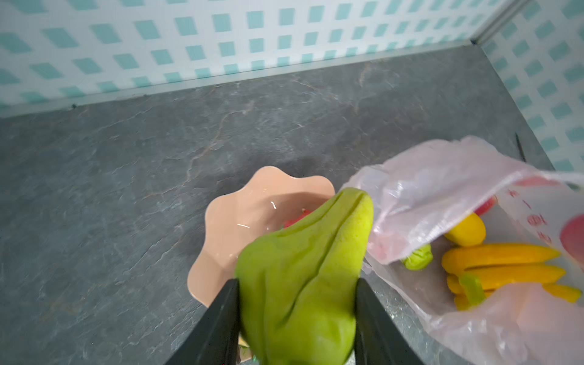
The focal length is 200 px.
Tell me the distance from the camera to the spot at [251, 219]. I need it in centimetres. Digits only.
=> 34.4
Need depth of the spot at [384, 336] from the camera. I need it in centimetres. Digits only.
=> 6.3
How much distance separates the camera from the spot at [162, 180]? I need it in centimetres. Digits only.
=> 35.9
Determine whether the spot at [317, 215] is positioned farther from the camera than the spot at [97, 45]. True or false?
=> false
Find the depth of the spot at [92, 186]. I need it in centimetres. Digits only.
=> 34.1
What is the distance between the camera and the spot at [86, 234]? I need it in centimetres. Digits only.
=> 32.1
